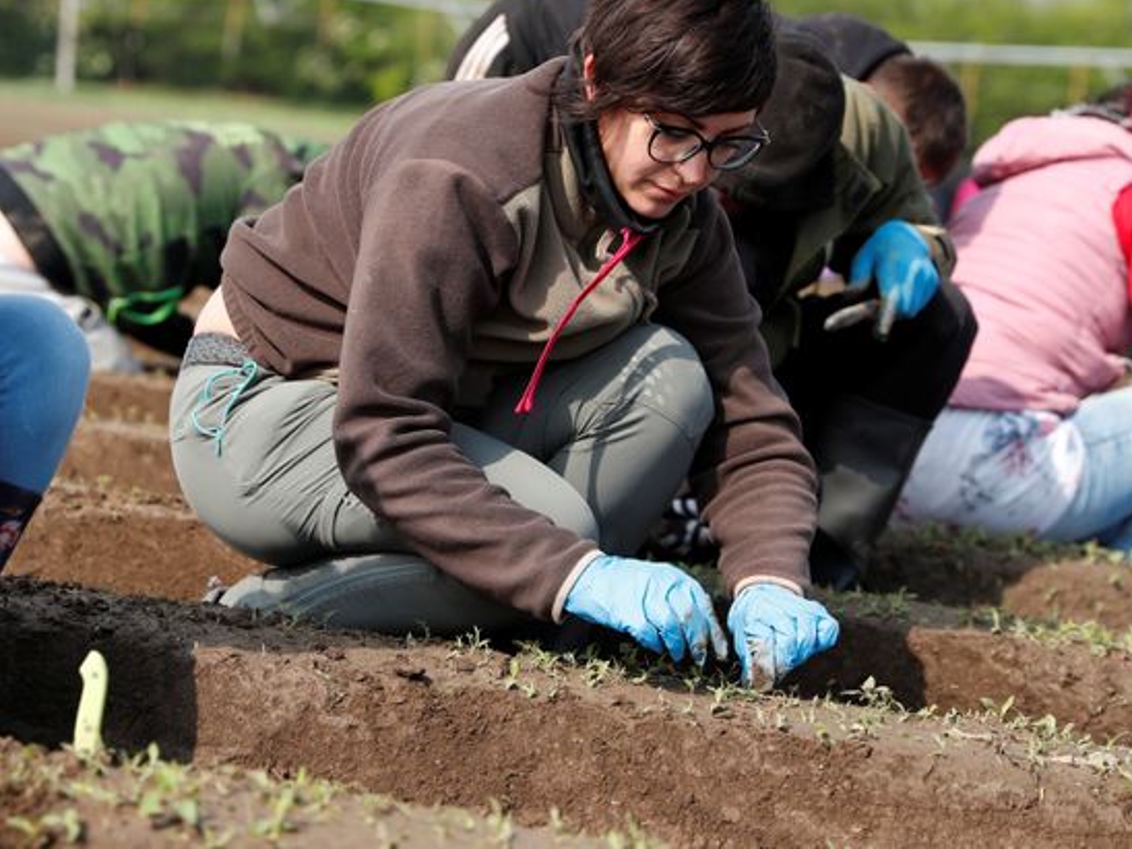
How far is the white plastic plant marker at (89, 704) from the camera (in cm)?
237.9
